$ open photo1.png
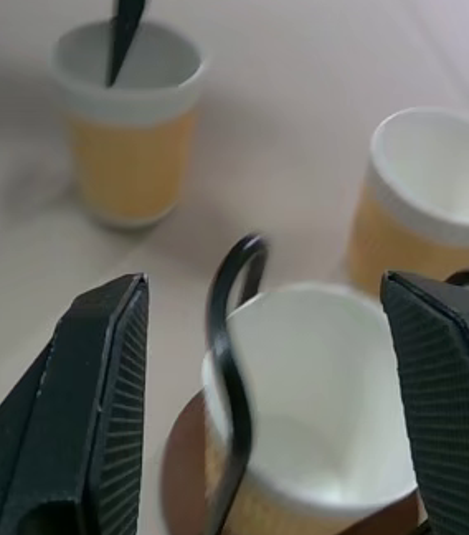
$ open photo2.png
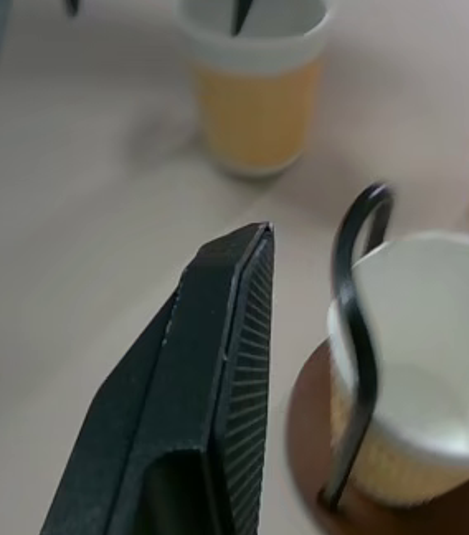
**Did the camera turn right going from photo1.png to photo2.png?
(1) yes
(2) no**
(2)

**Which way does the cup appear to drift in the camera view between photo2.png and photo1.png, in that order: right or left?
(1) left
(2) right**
(1)

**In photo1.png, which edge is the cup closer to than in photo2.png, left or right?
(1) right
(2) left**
(2)

